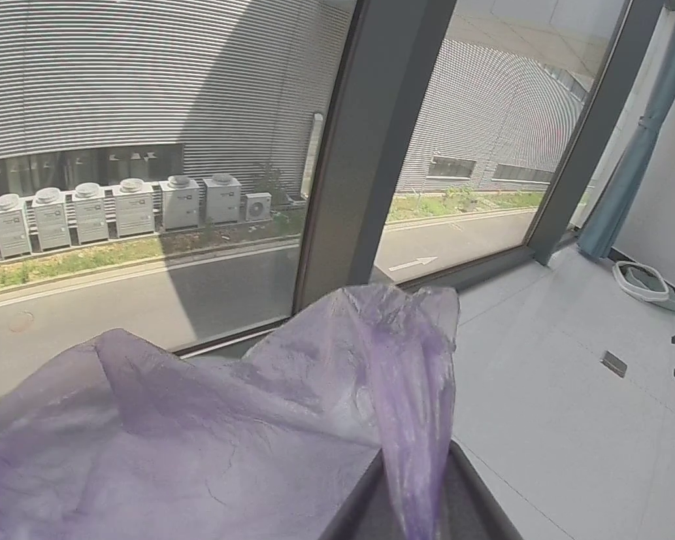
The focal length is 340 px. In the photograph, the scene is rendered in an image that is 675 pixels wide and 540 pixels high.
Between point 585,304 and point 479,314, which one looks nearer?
point 479,314

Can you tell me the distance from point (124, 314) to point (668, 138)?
9.957 ft

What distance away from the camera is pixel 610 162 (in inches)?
73.40

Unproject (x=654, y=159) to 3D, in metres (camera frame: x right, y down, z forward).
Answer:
(2.221, -0.809, 1.697)

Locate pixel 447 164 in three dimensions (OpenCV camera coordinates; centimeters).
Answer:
(32.8, -32.4, 97.1)

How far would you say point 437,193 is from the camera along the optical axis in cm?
102.2

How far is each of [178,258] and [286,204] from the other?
0.239 m

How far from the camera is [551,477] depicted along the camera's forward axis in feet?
2.090

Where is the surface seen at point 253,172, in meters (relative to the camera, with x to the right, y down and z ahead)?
(-0.160, -0.180, 0.630)

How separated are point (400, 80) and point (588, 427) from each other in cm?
104.0

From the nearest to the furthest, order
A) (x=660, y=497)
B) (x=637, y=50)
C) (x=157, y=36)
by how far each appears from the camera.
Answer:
(x=157, y=36) < (x=660, y=497) < (x=637, y=50)

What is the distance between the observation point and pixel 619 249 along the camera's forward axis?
204.0 cm

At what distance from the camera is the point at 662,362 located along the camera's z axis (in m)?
1.094

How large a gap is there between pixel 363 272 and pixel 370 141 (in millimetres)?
267

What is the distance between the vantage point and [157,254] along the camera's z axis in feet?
2.018

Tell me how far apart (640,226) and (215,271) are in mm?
2752

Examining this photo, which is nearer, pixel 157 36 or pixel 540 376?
pixel 157 36

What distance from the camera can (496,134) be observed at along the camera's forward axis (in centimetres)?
102.9

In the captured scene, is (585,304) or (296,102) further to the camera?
(585,304)

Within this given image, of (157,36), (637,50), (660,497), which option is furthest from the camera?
(637,50)

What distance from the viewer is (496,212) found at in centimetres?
131.9

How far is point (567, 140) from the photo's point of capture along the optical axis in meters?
1.380

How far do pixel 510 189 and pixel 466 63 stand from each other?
2.225 feet
